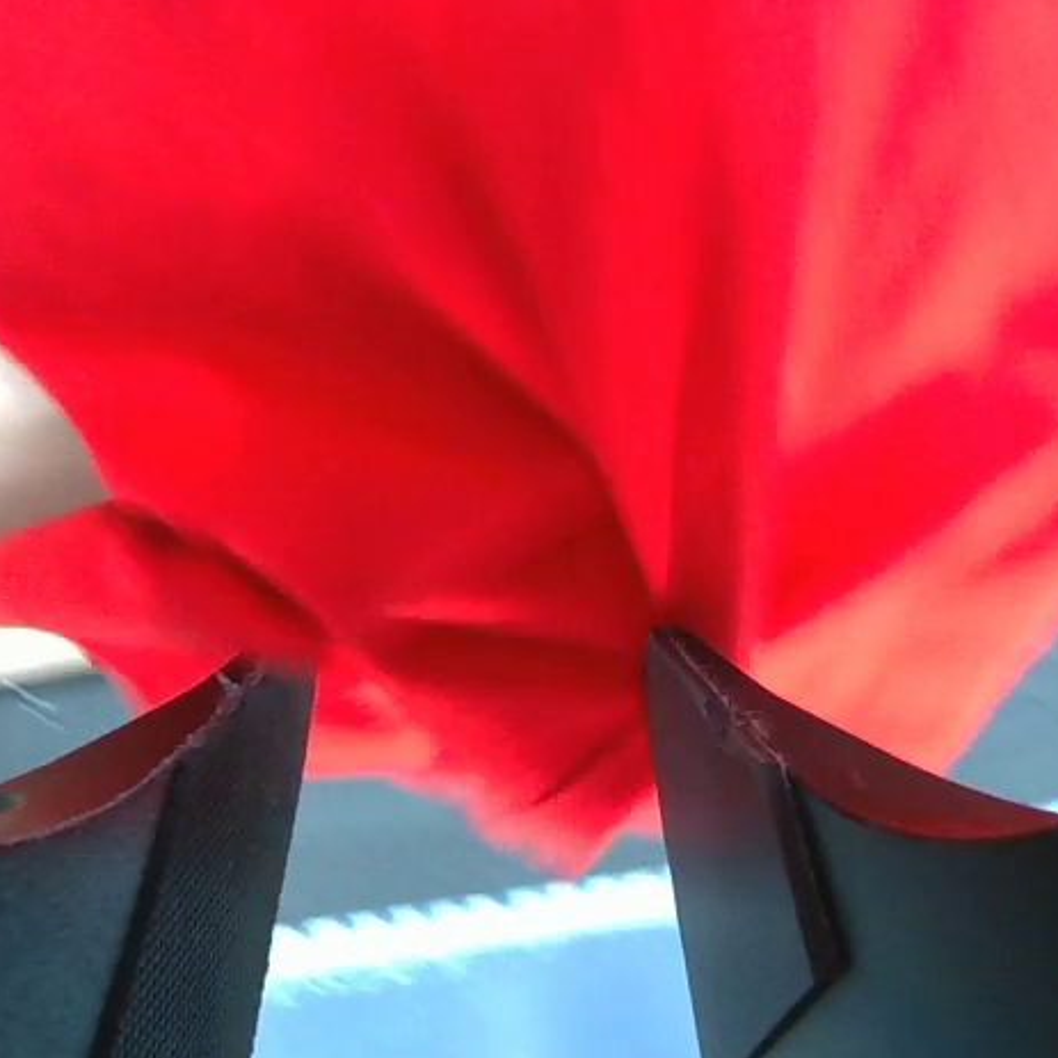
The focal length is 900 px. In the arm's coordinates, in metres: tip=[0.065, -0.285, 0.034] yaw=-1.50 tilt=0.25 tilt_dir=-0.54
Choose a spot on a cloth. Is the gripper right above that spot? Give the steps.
Cloth: pixel (490, 332)
Going straight down, the gripper lands at: (481, 628)
Gap right in the image ~ 0.003 m
Gap up in the image ~ 0.050 m
Image right, in the arm's axes = (cos(yaw), sin(yaw)) = (cos(-1.50), sin(-1.50)) = (0.071, -0.997)
Image up, in the arm's axes = (-sin(yaw), cos(yaw)) = (0.997, 0.071)
Move = gap right * image right + gap up * image up = 0.003 * (0.071, -0.997) + 0.050 * (0.997, 0.071) = (0.050, 0.001) m
Goal = tip + move = (0.065, -0.285) + (0.050, 0.001) = (0.115, -0.284) m
Length of the move = sqrt(0.050**2 + 0.001**2) = 0.050 m
Lined up (within 0.02 m)? 0.050 >= 0.02, so no
